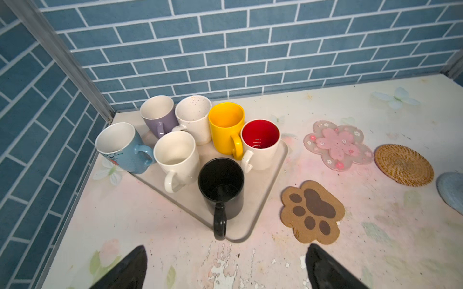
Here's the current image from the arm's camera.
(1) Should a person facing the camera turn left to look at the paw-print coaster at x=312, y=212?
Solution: yes
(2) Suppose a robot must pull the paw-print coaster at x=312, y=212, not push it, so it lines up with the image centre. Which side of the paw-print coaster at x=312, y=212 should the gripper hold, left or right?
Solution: left
